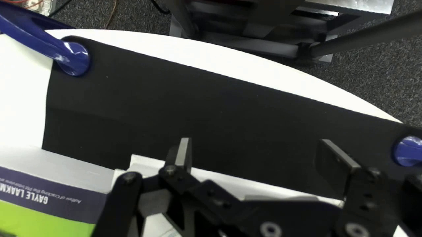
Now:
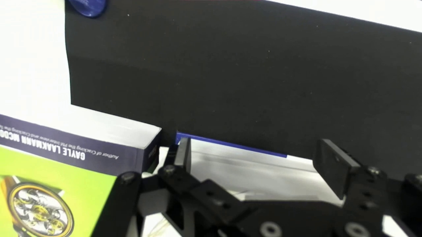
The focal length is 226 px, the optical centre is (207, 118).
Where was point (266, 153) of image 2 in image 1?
hidden
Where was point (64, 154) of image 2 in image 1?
[27, 198]
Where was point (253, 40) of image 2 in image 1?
[208, 103]
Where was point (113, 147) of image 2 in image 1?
[77, 192]
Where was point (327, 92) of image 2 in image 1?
[268, 147]
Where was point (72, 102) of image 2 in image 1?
[42, 147]
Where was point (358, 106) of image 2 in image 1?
[293, 159]
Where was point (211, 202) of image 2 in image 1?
on the gripper
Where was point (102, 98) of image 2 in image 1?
[73, 145]
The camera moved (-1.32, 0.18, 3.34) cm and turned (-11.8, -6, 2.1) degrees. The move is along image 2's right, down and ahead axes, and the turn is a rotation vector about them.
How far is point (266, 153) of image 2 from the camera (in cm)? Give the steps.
In image 1: hidden, so can't triangulate
Depth by eye ≈ 20.6 cm
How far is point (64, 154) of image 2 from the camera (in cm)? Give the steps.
In image 1: (27, 198)
Lens distortion: small
With the camera's turn undone = (27, 198) rotated by (11.8, 6, -2.1) degrees = (72, 150)
Parallax in x = 72 − 64 = 8 px, too small to triangulate
Depth by eye ≈ 17.9 cm
